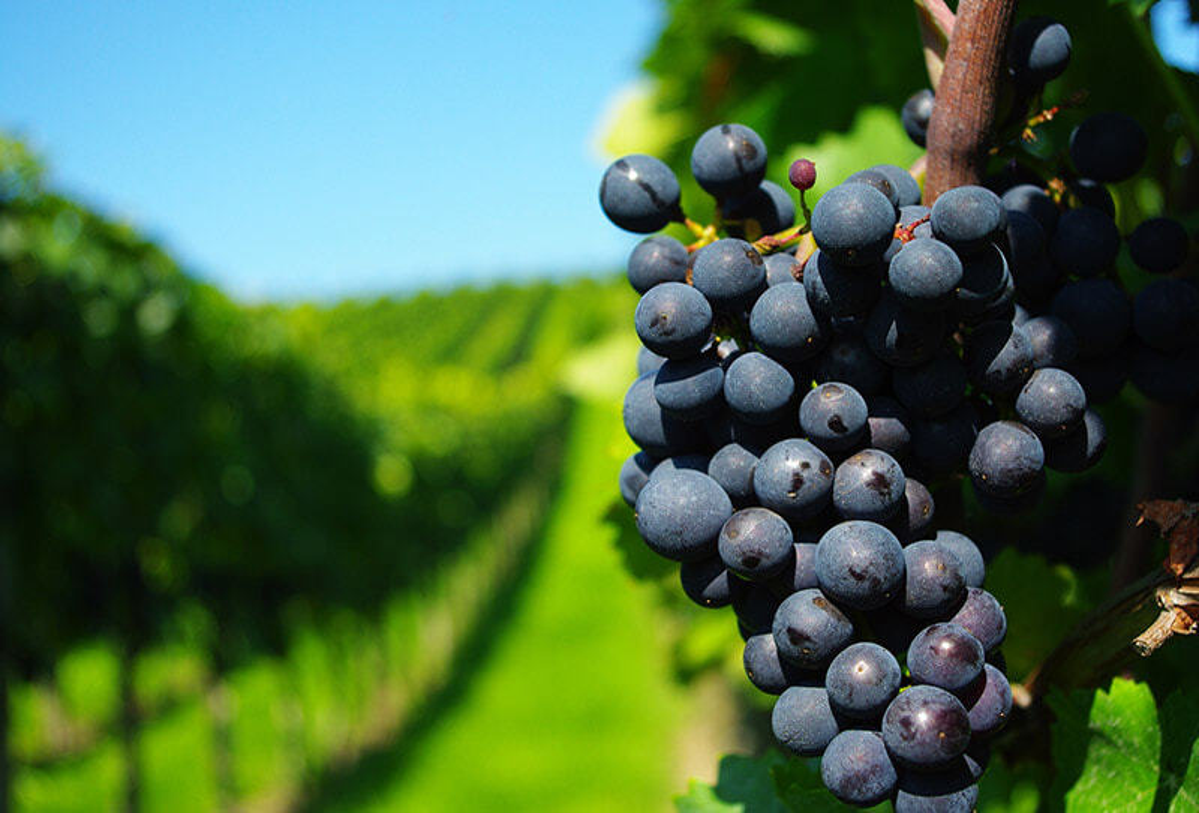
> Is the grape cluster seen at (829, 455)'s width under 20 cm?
Yes
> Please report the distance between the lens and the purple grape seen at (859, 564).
24.1 cm
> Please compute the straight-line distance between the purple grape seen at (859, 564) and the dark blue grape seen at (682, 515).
3.1 cm
